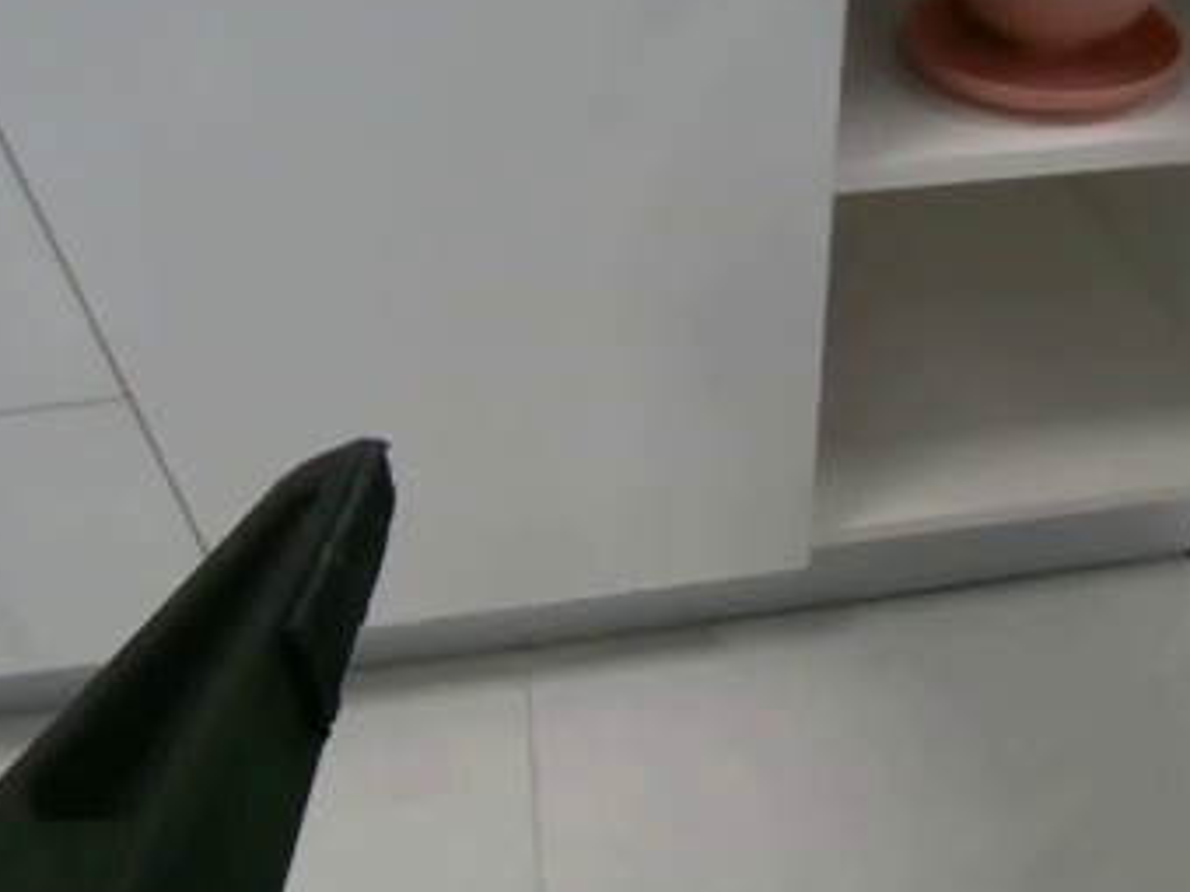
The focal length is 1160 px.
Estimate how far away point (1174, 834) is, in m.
0.821
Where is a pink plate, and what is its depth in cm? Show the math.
Pixel: (1111, 75)
Edge pixels: (905, 41), (1176, 72)
Apparent size = sqrt((1176 - 905)^2 + (72 - 41)^2) = 273 px
Real size: about 16.2 cm
Depth = focal length * real size / apparent size = 1160 * 16.2 / 273 = 68.8 cm
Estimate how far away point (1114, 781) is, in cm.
84.8
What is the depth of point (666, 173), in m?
0.602
